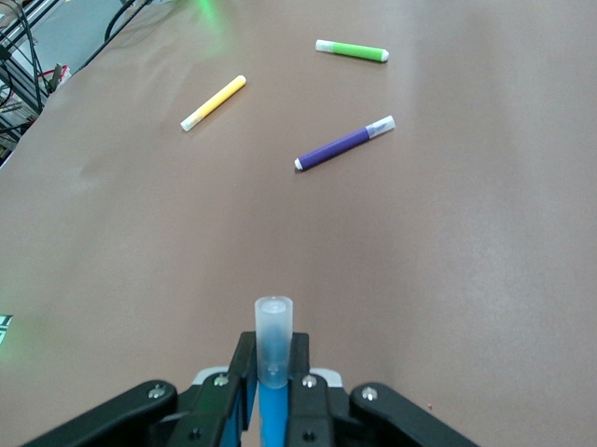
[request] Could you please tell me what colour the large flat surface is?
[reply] The surface is brown.
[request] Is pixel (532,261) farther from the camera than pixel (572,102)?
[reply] No
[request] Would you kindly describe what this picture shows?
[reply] A black gripper holds a blue marker with a translucent cap above a brown surface, where a yellow, a green and a purple marker are lying, with some cables in the top left corner.
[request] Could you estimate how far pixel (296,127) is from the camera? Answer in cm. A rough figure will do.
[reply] 50
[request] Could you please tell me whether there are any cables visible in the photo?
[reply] Yes, there are.
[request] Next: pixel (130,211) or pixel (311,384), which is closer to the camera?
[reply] pixel (311,384)
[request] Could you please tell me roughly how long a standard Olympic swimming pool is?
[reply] An Olympic swimming pool is 50 metres long.
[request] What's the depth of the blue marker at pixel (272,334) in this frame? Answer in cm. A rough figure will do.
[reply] 14
